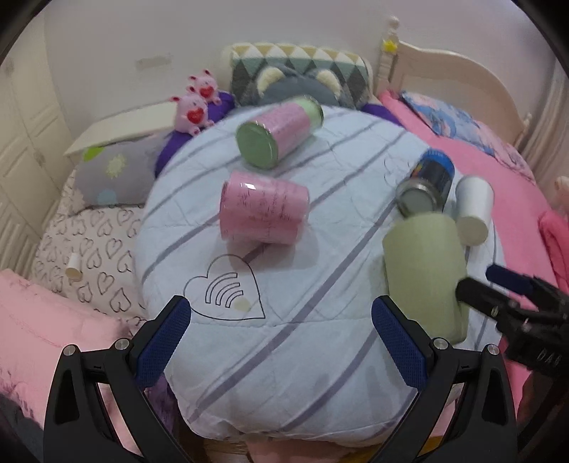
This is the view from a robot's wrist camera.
In this image, the depth of point 440,296 is roughly 123 mm.
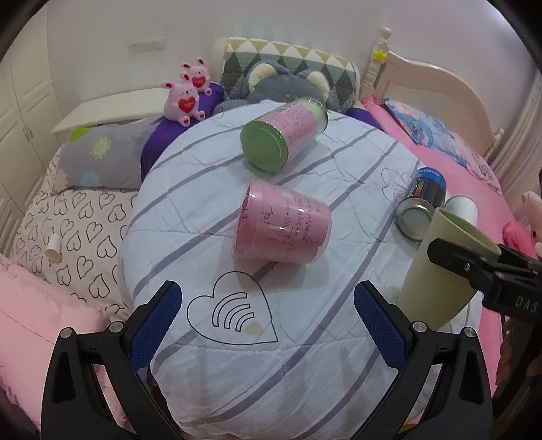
In this image, the depth of point 158,98 is roughly 866 mm.
